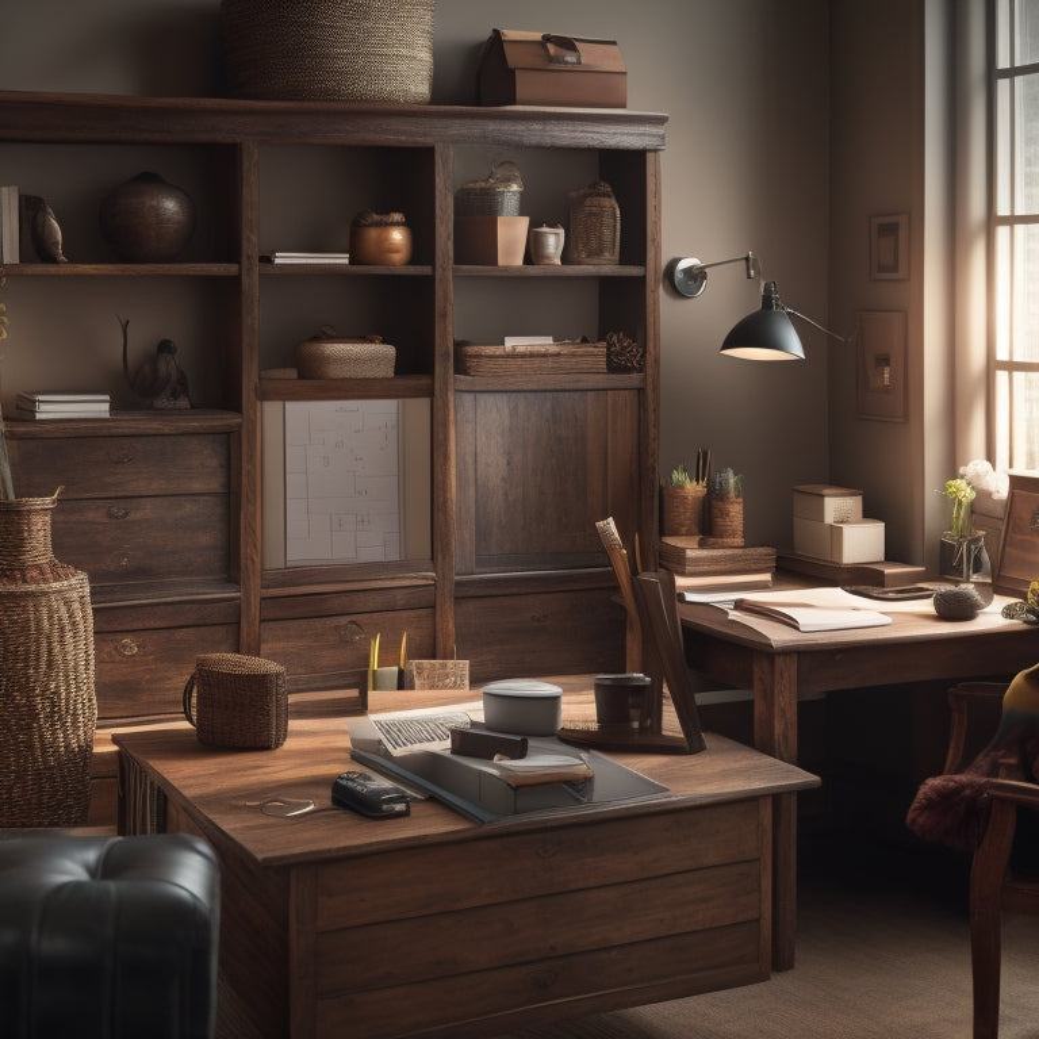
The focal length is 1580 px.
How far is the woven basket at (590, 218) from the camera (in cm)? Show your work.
Opposite edges: (597, 180), (597, 265)
Actual size ≈ 26.1 cm
Size in pixels = 265 − 180 = 85 px
Distance from the camera = focal length × actual size ÷ size in pixels = 1580 × 26.1 ÷ 85 = 485.2 cm
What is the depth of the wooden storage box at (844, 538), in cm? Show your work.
Opposite edges: (793, 541), (885, 542)
Actual size ≈ 28.4 cm
Size in pixels = √((885 − 793)² + (542 − 541)²) = 92 px
Distance from the camera = focal length × actual size ÷ size in pixels = 1580 × 28.4 ÷ 92 = 487.7 cm
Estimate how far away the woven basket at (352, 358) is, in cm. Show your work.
Opposite edges: (297, 359), (396, 357)
Actual size ≈ 28.6 cm
Size in pixels = √((396 − 297)² + (359 − 357)²) = 99 px
Distance from the camera = focal length × actual size ÷ size in pixels = 1580 × 28.6 ÷ 99 = 456.4 cm
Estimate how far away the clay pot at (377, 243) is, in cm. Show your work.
Opposite edges: (349, 245), (412, 245)
Actual size ≈ 18.2 cm
Size in pixels = 412 − 349 = 63 px
Distance from the camera = focal length × actual size ÷ size in pixels = 1580 × 18.2 ÷ 63 = 456.4 cm
